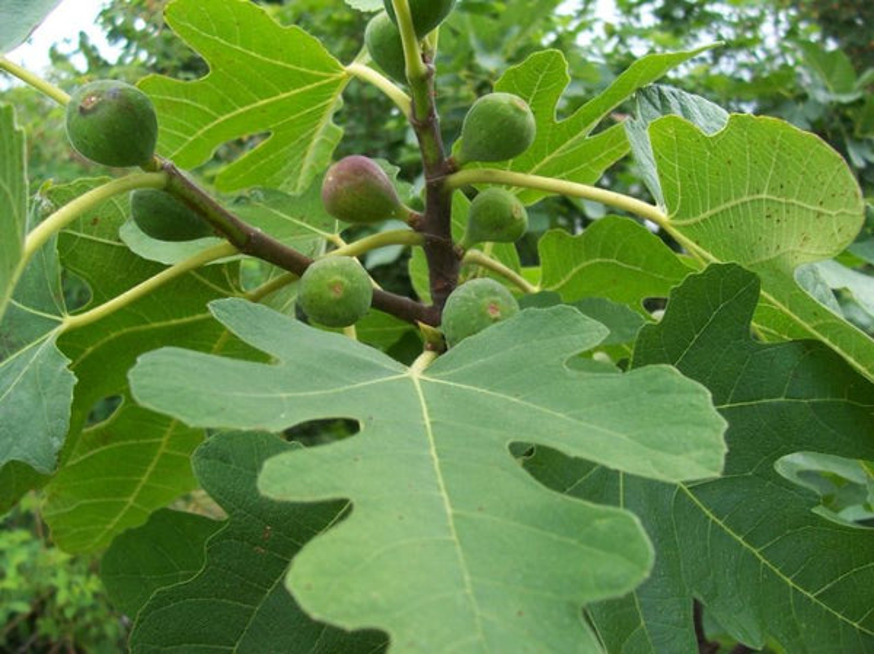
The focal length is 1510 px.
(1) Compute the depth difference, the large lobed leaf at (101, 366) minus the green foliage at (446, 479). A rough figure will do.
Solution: ~221 mm
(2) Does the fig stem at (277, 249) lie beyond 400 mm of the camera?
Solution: Yes
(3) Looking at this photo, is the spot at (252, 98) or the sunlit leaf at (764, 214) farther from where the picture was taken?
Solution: The spot at (252, 98)
